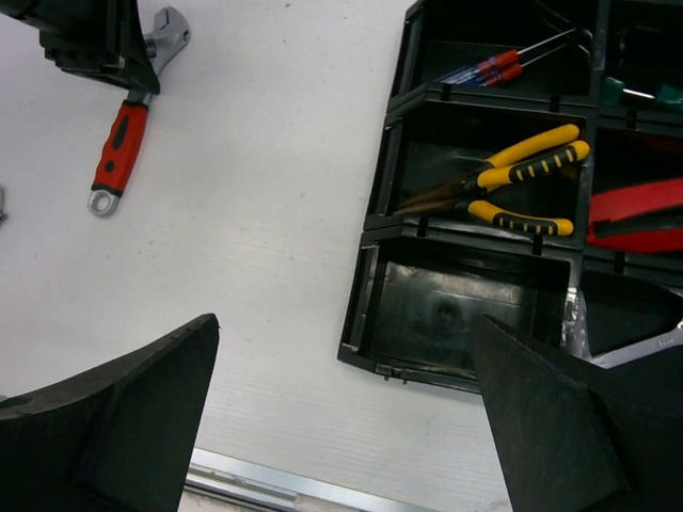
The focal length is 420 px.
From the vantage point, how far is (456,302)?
0.394 meters

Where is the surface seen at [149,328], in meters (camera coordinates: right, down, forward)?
(-0.201, 0.070, 0.426)

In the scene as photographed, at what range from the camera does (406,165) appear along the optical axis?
42.5 centimetres

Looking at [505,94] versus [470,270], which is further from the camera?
[470,270]

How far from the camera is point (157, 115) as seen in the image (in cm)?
47.0

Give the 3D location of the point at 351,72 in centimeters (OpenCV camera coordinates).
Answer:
(0.5, -20.4, 45.5)

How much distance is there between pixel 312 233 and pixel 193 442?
1.022ft

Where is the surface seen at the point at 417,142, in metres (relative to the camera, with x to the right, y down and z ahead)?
(0.072, -0.118, 0.426)

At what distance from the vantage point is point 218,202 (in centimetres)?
44.3

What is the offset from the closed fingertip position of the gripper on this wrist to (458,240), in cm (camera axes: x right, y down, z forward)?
(8.9, -3.8, 17.9)

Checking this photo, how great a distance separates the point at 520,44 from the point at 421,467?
0.428 meters

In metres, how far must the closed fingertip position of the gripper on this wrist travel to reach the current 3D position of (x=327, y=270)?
0.270

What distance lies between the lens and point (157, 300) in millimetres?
430

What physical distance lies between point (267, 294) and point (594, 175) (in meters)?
0.340

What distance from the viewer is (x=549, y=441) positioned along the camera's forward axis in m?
0.092

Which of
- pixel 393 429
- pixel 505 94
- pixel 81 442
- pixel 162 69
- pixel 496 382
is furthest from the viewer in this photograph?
pixel 162 69

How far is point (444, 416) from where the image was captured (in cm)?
38.1

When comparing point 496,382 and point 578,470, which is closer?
point 578,470

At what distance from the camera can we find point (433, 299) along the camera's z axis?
1.304 feet

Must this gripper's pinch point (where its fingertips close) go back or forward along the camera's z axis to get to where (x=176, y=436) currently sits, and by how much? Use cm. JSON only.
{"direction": "back", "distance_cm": 3.6}

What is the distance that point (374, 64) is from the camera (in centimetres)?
45.4

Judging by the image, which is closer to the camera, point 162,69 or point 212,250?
point 212,250

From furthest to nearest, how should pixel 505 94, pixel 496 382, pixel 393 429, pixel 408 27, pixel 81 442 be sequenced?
pixel 408 27
pixel 393 429
pixel 505 94
pixel 496 382
pixel 81 442

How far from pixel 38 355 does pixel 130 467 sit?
44.3 centimetres

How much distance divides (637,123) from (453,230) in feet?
0.570

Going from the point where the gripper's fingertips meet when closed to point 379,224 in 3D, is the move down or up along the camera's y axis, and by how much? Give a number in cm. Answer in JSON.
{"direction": "up", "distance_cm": 5.3}

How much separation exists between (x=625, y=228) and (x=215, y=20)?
0.483 m
